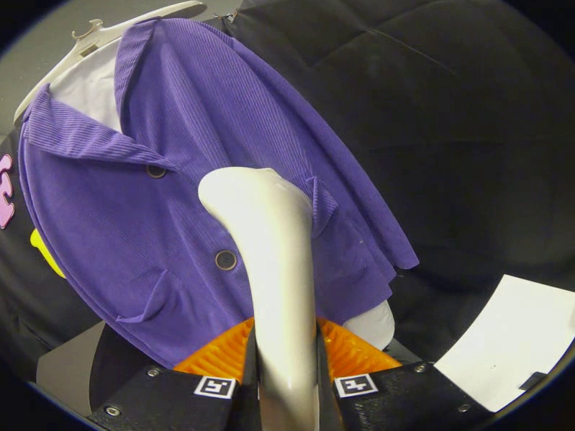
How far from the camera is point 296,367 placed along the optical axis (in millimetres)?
92

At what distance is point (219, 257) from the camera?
8.47 inches

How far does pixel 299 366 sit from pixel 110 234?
22.9 centimetres

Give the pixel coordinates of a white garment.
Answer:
(93, 87)

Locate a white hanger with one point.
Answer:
(104, 37)

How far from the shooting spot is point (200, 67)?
0.617 ft

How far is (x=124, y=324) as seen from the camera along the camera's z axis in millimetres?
216

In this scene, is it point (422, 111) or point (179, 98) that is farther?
point (422, 111)

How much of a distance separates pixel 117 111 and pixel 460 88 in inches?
24.54

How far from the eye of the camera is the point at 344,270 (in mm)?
259

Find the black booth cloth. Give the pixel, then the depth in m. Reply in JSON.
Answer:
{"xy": [450, 116], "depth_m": 0.408}

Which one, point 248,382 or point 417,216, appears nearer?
point 248,382

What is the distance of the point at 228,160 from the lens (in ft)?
0.682

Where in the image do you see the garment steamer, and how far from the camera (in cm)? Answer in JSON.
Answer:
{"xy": [277, 274], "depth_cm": 11.3}

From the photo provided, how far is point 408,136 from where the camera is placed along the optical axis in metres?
0.542

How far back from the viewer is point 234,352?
9.3cm

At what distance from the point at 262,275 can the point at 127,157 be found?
0.167 m

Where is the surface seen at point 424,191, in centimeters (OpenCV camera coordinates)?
(39.3, -8.2, 59.2)

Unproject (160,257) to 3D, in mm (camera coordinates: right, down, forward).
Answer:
(-131, 50, 215)

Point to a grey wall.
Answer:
(32, 73)

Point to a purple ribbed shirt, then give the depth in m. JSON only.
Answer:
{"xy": [161, 188], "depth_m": 0.199}

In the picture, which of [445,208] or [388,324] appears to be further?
[445,208]

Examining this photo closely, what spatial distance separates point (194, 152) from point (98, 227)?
141mm
